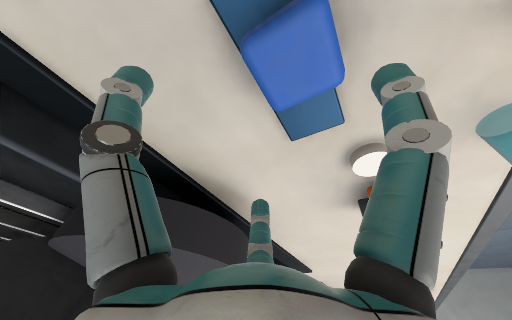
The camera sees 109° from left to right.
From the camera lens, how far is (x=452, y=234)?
0.486 meters

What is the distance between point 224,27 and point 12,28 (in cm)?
24.2

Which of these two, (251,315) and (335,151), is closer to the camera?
(251,315)

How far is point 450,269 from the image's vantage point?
0.699m

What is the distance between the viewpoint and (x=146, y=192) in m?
0.060

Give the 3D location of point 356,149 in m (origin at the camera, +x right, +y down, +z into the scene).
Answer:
(0.161, -0.017, 0.295)

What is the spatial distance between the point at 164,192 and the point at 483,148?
0.563 metres

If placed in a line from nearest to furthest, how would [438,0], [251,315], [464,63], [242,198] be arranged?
[251,315], [438,0], [464,63], [242,198]

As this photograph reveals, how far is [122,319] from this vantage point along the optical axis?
0.034 meters

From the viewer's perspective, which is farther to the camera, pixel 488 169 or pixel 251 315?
pixel 488 169

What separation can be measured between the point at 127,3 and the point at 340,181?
0.395m

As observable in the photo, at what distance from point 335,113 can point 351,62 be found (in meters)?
0.061

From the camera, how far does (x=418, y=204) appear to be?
0.165ft

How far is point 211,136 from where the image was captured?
0.302 metres

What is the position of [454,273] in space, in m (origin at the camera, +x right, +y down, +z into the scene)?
(0.770, 0.440, 0.715)

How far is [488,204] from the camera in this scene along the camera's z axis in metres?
0.375

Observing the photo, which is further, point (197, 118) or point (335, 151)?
point (335, 151)

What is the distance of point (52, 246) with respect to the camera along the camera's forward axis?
317 millimetres

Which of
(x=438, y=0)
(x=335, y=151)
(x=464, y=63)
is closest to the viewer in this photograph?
(x=438, y=0)

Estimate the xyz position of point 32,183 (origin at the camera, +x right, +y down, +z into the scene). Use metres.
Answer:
(-0.370, 0.039, 0.305)

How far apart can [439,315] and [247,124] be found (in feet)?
16.233

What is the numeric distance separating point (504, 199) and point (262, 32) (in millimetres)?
539

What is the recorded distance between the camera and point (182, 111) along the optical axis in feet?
0.887
